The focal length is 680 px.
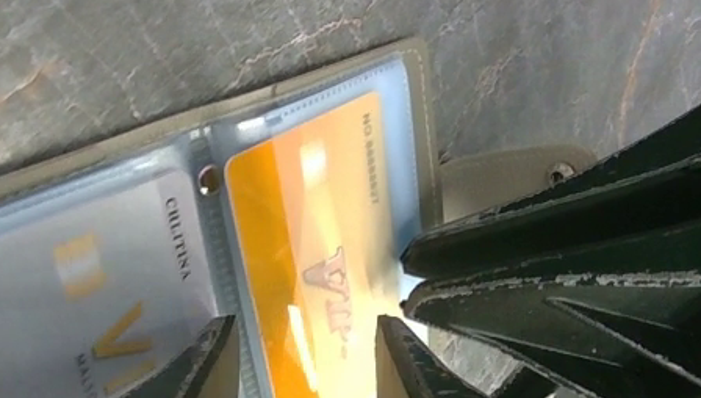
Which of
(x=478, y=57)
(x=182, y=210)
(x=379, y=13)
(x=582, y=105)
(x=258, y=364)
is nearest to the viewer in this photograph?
(x=182, y=210)

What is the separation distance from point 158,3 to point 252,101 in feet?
0.098

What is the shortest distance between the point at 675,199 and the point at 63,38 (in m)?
0.150

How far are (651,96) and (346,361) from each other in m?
0.222

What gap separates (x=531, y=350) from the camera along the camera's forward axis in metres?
0.189

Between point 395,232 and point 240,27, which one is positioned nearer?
point 240,27

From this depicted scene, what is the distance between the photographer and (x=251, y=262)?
149 millimetres

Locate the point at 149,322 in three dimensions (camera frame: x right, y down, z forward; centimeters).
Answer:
(-4.1, 2.5, 13.4)

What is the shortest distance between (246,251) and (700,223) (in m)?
0.104

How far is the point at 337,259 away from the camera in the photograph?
6.76 inches

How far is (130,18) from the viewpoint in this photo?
0.132 metres

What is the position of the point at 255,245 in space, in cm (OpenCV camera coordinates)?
(-2.1, 1.0, 14.9)

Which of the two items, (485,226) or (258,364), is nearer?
(258,364)

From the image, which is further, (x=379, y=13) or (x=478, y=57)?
(x=478, y=57)

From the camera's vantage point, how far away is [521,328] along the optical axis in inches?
7.19

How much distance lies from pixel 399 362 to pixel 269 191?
0.054 m

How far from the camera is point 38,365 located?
12.0 cm

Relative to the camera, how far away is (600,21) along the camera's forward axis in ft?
0.901

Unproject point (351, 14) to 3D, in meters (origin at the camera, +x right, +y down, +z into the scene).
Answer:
(0.000, -0.046, 0.175)

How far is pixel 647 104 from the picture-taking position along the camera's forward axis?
323mm

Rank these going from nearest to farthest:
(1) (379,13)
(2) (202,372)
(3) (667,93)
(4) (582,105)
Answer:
(2) (202,372) < (1) (379,13) < (4) (582,105) < (3) (667,93)

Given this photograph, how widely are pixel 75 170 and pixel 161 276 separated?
27 millimetres

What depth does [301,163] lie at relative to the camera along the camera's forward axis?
15.6 cm
